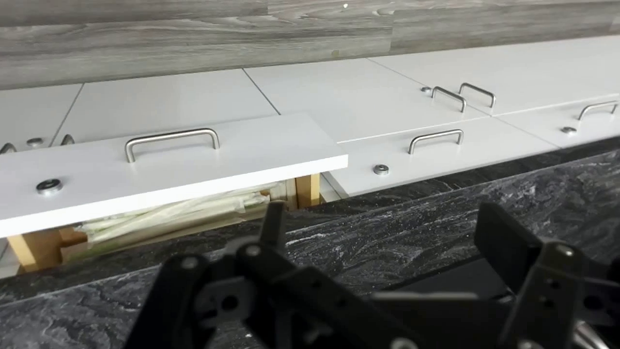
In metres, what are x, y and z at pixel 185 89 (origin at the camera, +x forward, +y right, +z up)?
(0.890, -0.321, 0.213)

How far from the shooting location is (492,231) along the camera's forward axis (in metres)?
0.15

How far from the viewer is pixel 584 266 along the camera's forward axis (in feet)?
0.36

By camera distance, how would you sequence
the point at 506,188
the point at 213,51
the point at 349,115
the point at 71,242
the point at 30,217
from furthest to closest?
1. the point at 213,51
2. the point at 349,115
3. the point at 506,188
4. the point at 71,242
5. the point at 30,217

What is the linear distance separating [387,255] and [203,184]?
0.26 metres

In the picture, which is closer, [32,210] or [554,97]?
[32,210]

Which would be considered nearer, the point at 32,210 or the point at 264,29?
the point at 32,210

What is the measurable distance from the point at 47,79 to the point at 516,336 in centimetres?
126.6

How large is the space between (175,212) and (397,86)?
0.65 meters

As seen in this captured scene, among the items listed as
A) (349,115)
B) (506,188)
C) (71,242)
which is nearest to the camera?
(71,242)

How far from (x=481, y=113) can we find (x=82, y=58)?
106.4 centimetres

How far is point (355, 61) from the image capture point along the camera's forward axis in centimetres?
110.5

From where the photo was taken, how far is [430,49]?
4.217 feet

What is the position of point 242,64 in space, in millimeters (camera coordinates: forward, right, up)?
(1154, -230, 360)

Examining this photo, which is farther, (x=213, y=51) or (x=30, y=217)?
(x=213, y=51)

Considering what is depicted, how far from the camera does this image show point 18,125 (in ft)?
2.33

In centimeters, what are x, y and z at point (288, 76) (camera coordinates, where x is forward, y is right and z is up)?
(96.5, -6.7, 26.7)

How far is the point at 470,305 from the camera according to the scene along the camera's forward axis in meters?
0.09

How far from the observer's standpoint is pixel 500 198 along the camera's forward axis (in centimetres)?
51.4

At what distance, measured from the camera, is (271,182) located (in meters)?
0.43

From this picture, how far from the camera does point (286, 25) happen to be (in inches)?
44.80

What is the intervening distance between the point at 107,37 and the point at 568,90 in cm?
122.4

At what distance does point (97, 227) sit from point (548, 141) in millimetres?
703
